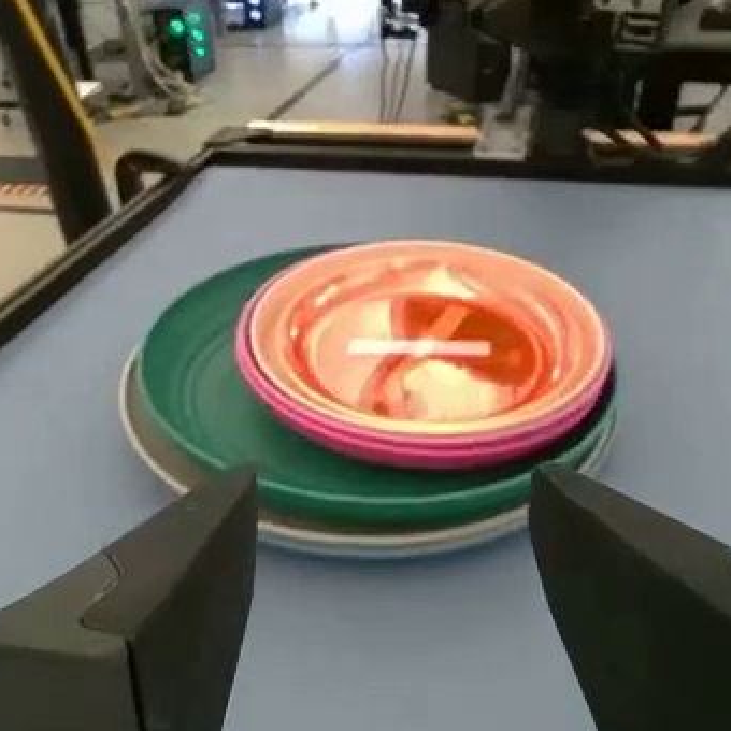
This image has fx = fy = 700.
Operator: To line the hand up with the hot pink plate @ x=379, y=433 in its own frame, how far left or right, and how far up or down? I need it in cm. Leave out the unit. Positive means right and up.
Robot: 1.1, -7.2
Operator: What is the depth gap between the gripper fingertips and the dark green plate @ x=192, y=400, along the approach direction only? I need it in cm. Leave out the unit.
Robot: 25.8
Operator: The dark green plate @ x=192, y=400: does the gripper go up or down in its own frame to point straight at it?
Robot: down
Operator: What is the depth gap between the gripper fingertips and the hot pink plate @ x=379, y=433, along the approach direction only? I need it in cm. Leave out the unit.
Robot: 19.2
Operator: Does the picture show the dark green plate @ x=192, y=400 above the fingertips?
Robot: yes
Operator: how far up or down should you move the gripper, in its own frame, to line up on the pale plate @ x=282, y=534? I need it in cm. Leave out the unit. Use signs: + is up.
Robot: -10.6
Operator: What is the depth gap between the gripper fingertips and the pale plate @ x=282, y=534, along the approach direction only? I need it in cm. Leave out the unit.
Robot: 16.2
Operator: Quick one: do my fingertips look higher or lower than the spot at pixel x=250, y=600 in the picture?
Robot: higher
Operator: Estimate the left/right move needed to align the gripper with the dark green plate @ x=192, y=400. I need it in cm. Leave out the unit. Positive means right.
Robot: -8.6
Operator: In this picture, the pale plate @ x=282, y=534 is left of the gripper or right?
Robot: left
